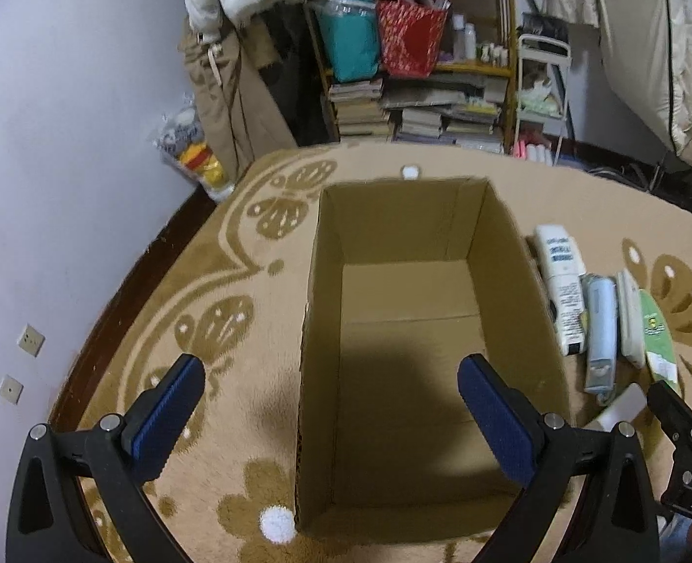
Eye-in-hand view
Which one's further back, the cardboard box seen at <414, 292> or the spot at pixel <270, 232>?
The spot at pixel <270, 232> lies farther out.
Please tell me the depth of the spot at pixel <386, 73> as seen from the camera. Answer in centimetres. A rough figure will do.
The camera is 89 centimetres from the spot at pixel <386, 73>.
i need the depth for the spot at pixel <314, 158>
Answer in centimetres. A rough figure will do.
That's 51 centimetres.
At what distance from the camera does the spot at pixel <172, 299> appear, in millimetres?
Its depth is about 361 millimetres.
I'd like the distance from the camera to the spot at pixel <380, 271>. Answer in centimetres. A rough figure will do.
Maybe 31 centimetres.
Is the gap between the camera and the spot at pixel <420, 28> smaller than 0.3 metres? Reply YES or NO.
NO
